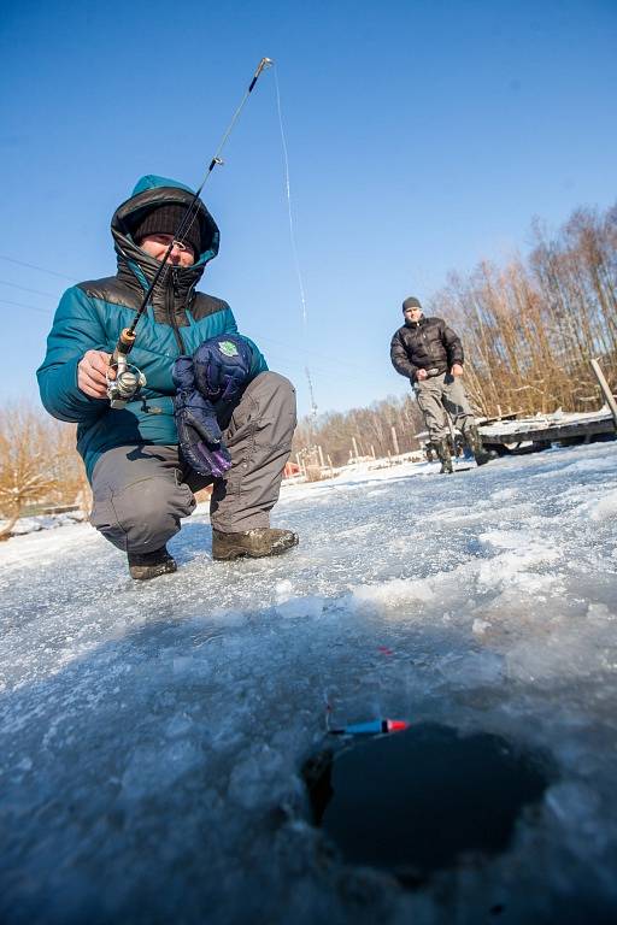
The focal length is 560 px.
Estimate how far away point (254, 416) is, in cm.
166.1
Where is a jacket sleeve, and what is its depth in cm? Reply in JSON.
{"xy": [68, 357], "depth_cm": 146.4}
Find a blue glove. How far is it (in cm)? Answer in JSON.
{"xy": [198, 424], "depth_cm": 146.2}
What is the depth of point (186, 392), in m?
1.50
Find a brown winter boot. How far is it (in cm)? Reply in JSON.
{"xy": [252, 543], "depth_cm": 156.4}
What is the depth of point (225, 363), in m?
1.49
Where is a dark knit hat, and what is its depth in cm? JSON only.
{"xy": [169, 225], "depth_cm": 176.0}
